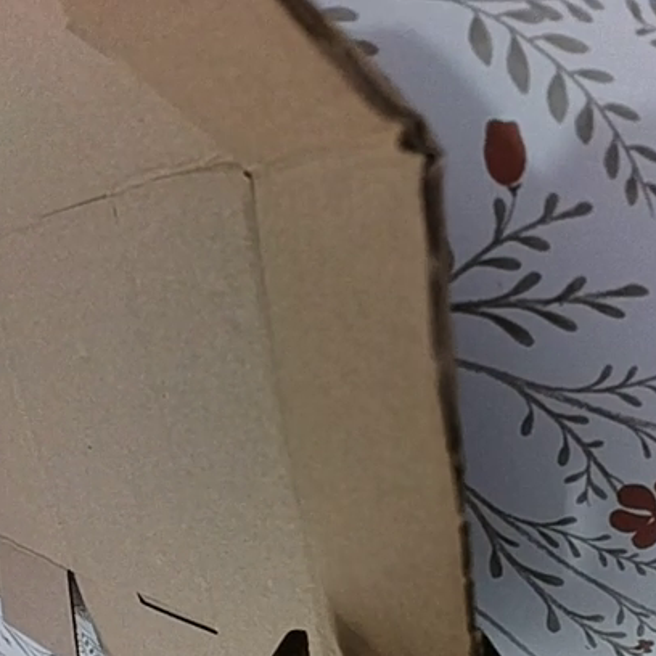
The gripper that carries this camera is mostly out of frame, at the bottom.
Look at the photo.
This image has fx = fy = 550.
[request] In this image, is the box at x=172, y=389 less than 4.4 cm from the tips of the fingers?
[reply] No.
